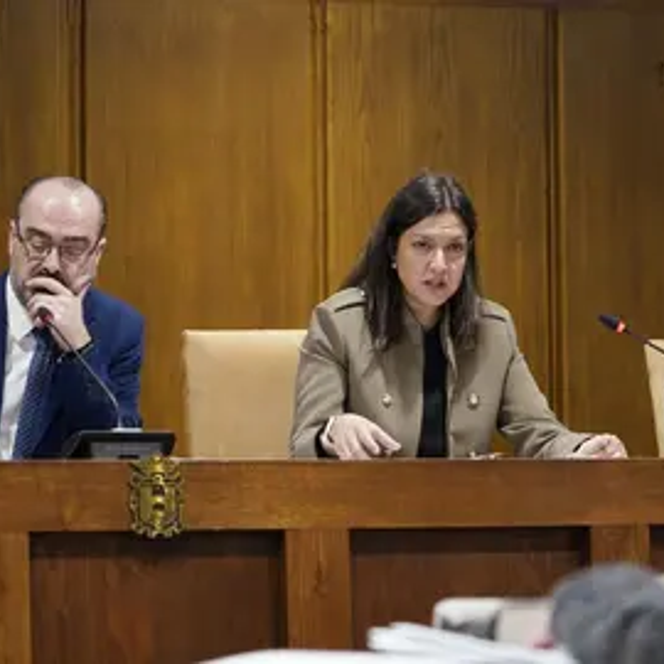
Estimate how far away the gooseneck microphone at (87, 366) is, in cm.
610.0
